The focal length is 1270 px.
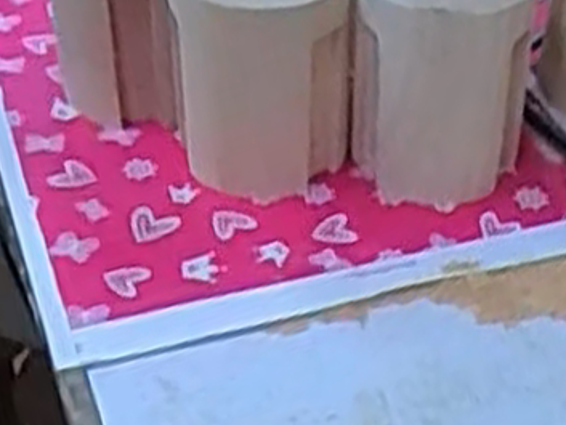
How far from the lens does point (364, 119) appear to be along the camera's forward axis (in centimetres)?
60.0

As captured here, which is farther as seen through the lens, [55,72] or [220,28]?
[55,72]

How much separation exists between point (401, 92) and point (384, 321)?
0.111 m

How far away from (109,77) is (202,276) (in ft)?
0.504

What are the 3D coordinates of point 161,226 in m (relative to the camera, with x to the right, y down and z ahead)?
(-0.054, 0.007, 0.583)

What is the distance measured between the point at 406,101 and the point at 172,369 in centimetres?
16.8

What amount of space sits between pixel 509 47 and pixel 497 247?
90 millimetres

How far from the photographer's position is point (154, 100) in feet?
2.128

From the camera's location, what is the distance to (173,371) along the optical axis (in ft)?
1.674

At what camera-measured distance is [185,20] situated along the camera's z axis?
0.571m

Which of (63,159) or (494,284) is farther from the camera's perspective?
(63,159)

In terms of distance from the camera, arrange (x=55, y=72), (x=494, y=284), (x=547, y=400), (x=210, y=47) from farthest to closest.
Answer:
(x=55, y=72), (x=210, y=47), (x=494, y=284), (x=547, y=400)

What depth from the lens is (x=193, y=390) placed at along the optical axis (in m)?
0.502

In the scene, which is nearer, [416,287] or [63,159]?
[416,287]

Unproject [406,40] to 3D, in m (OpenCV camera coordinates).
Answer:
(0.054, -0.076, 0.560)

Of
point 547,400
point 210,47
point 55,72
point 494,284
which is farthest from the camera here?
point 55,72

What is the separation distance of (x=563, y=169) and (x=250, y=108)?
19.3cm

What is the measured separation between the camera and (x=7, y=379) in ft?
4.040

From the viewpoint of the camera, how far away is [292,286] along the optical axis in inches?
21.41

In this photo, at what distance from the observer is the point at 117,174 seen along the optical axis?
0.612m

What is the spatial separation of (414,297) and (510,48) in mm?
119

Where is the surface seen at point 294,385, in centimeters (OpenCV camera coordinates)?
(0.4, 6.8, 50.1)

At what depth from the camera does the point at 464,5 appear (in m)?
0.553
